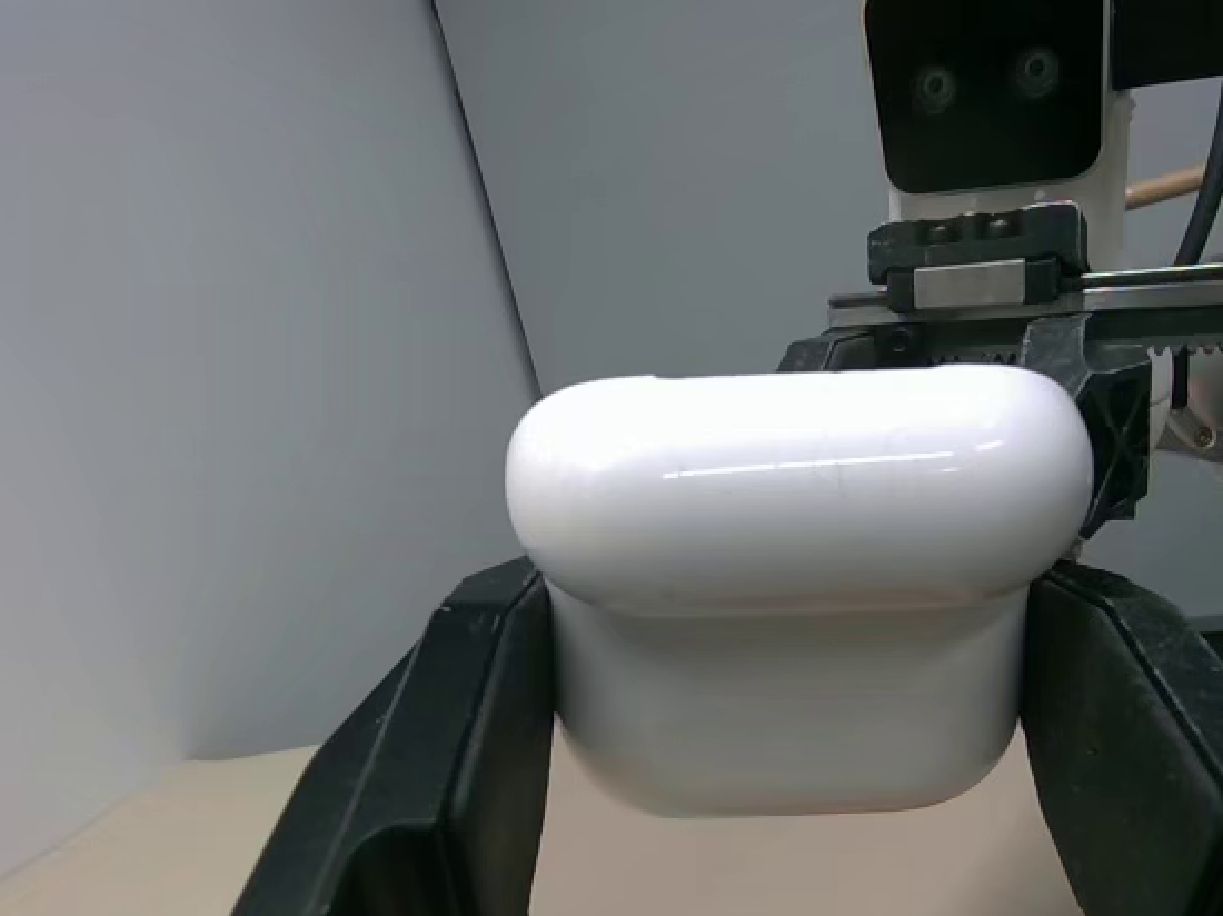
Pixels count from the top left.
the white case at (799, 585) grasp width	4.5 cm
